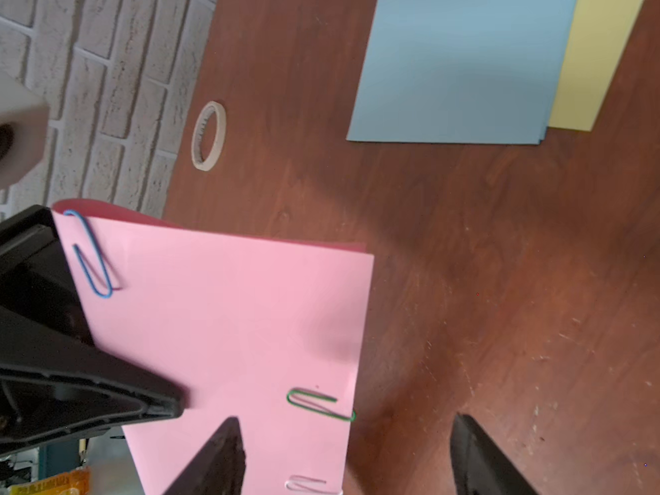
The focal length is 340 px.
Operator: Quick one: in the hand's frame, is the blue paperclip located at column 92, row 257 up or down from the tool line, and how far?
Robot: 29 millimetres up
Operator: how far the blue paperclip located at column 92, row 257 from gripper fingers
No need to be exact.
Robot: 110 millimetres
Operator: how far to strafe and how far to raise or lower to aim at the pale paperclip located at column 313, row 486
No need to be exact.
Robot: 19 millimetres left, then 86 millimetres down
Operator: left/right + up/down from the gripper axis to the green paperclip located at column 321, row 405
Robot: 13 millimetres left, then 32 millimetres down
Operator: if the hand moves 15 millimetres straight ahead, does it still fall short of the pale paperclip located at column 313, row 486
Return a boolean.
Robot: True
